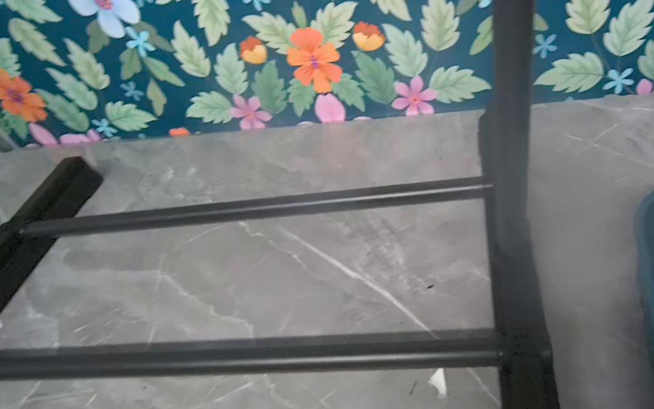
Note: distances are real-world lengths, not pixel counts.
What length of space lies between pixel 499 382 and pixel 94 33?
630mm

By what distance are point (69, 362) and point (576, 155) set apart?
1.734ft

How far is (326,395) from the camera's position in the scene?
1.114ft

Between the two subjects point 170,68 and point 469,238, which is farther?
point 170,68

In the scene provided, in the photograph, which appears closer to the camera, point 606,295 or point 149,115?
point 606,295

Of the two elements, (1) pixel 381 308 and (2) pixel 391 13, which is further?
(2) pixel 391 13

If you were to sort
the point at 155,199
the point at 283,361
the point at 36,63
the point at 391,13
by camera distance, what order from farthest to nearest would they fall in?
1. the point at 36,63
2. the point at 155,199
3. the point at 391,13
4. the point at 283,361

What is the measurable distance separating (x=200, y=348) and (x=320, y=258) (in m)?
0.13

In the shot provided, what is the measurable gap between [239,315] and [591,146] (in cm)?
39.8

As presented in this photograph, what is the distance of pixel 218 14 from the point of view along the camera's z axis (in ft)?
1.79

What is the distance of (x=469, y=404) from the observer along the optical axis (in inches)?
11.63

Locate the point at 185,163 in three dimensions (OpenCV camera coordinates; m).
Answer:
(-0.190, -0.055, 0.648)

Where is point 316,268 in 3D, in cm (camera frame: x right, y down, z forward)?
(-0.6, 5.9, 43.3)

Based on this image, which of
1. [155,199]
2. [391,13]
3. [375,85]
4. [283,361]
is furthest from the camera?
[155,199]

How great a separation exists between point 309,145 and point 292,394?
32.4cm

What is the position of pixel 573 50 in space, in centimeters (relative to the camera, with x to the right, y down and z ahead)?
(27.9, -16.3, 43.8)

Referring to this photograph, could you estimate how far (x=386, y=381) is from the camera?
12.96 inches

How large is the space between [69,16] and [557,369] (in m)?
0.68

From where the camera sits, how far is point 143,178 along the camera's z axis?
655 mm

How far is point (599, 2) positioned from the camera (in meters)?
0.40

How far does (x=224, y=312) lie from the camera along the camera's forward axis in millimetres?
434

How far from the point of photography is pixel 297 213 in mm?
494

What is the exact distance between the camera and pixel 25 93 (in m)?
0.74
